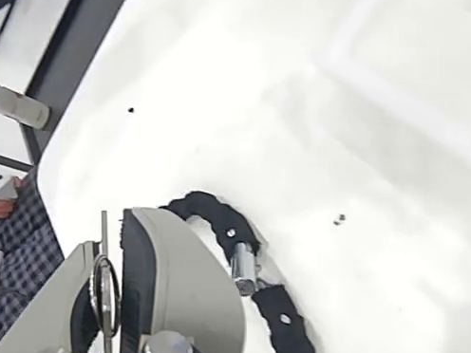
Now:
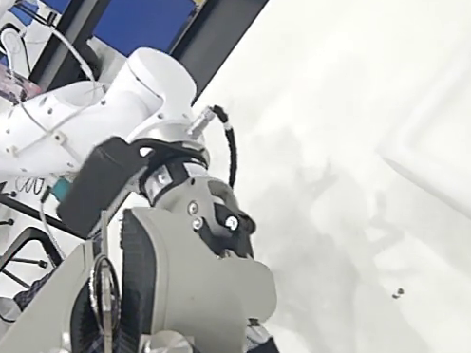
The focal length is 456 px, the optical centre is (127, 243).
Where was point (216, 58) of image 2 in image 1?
out of view
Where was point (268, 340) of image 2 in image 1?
hidden
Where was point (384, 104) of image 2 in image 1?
[322, 4]
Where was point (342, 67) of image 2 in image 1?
out of view
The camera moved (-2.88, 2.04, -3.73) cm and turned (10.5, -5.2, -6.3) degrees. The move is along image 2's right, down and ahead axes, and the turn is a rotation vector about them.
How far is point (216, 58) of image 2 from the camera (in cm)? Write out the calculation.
In image 1: out of view, so can't triangulate
Depth by eye ~ 107.6 cm
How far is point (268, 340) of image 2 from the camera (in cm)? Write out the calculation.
In image 1: hidden, so can't triangulate
Depth by eye ~ 31.5 cm
